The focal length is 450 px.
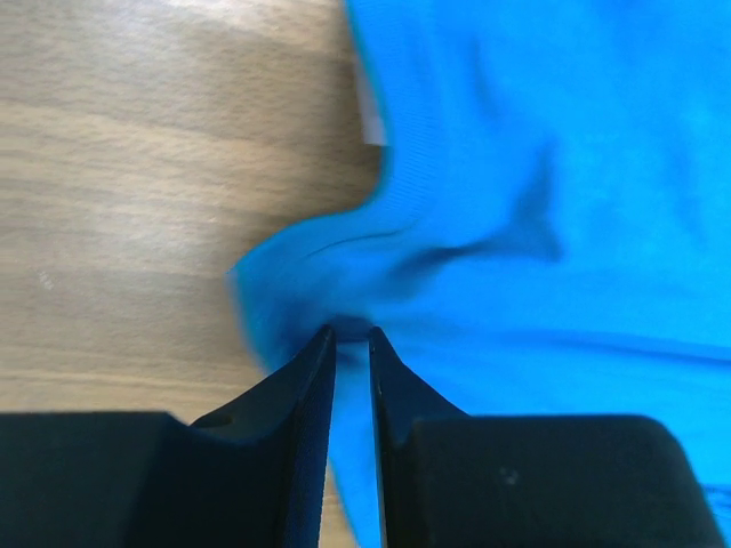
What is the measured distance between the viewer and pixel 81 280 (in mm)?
131

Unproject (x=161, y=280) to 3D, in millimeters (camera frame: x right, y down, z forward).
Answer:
(-63, 0, 135)

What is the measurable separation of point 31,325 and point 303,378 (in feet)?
0.313

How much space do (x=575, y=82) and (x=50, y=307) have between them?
172 mm

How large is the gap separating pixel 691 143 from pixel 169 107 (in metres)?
0.165

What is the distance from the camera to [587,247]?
157mm

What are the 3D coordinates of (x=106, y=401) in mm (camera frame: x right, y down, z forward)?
(-88, 41, 148)

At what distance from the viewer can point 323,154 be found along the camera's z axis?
0.422 ft

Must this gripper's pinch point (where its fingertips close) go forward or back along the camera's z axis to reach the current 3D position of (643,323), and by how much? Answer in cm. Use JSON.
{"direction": "forward", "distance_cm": 3.0}

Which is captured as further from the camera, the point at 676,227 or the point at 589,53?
the point at 676,227

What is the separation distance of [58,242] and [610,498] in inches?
5.64

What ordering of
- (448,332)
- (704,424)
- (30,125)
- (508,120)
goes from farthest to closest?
1. (704,424)
2. (448,332)
3. (508,120)
4. (30,125)

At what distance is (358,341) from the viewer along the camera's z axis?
15.8 cm

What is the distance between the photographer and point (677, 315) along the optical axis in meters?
0.180

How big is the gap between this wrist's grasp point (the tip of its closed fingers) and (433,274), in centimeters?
3.5

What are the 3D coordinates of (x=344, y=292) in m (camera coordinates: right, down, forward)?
(-0.008, 0.004, 0.148)

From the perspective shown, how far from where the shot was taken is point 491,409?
0.185 m

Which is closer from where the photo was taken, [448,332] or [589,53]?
[589,53]

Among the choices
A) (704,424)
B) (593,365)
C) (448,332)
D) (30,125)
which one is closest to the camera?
(30,125)

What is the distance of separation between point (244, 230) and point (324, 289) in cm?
3.2

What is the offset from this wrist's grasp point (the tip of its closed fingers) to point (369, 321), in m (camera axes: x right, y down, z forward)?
(0.007, -0.004, 0.005)

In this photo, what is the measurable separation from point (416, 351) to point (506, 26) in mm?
107

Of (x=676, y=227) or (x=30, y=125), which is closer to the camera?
(x=30, y=125)

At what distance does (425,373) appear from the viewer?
170mm

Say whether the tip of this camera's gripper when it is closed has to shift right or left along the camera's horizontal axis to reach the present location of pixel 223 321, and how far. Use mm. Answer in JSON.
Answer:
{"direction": "left", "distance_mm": 40}

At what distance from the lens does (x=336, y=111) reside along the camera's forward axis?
12.5cm

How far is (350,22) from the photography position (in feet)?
0.380
